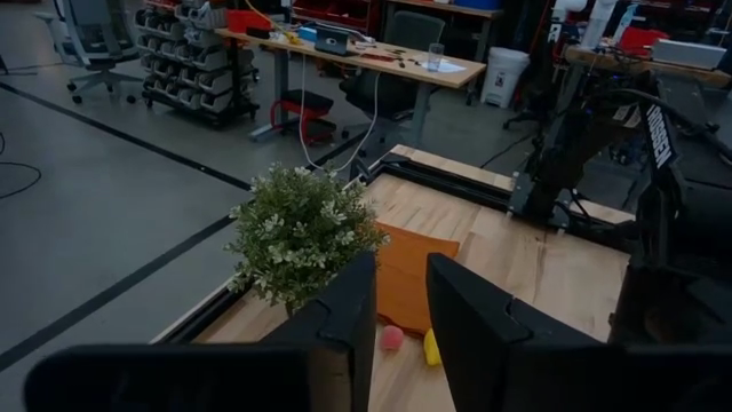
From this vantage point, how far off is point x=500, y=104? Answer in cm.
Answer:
476 cm
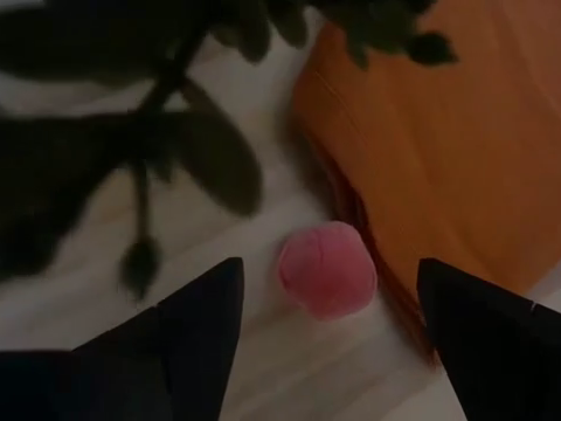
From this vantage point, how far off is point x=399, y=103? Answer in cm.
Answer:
14 cm
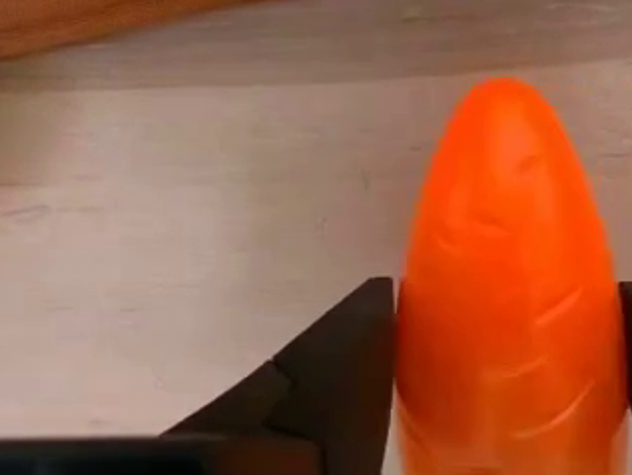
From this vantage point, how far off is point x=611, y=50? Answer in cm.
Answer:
11 cm
